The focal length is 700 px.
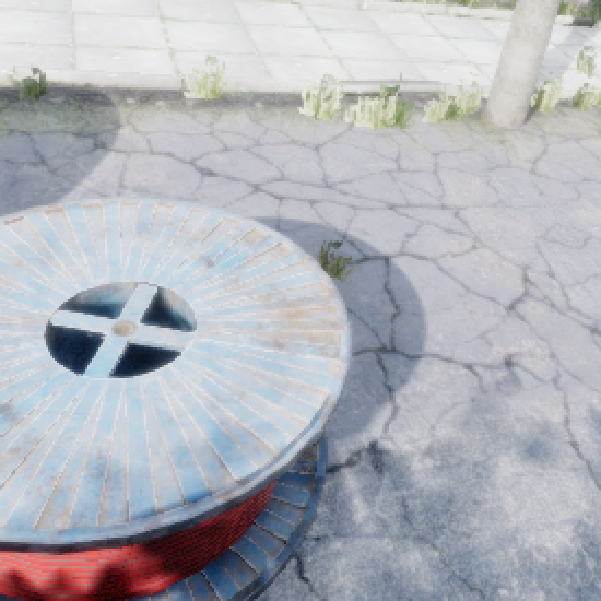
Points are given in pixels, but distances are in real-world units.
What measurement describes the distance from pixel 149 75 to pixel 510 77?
12.6 ft

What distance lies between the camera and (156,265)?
3.80 m

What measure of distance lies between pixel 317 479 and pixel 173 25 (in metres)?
6.64

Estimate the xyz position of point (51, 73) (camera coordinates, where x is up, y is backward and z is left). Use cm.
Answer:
(222, -694, 233)

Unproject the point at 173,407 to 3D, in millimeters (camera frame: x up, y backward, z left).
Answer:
(-406, -3142, 487)

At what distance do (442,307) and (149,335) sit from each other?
240 cm

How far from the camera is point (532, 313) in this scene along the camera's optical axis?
204 inches

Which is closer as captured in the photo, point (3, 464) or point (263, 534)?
point (3, 464)

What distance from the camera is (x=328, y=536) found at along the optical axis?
3.75 m

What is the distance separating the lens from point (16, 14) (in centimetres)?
824

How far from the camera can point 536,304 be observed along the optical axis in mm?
5260

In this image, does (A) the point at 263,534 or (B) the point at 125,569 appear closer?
(B) the point at 125,569

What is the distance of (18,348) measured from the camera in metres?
3.31

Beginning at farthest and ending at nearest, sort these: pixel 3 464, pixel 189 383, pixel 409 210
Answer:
pixel 409 210 > pixel 189 383 > pixel 3 464

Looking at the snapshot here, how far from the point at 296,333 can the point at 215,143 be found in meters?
3.52

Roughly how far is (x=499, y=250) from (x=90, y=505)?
13.0 feet

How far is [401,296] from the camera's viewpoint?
518 cm

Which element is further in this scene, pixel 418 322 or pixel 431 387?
pixel 418 322

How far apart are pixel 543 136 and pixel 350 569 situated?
5.65 meters

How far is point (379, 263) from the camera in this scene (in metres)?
5.45

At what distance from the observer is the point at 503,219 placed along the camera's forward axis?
6.13 meters

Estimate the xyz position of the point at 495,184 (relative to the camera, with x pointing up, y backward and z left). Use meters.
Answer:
(1.14, -6.59, -1.92)

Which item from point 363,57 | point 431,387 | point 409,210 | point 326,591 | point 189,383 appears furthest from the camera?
point 363,57
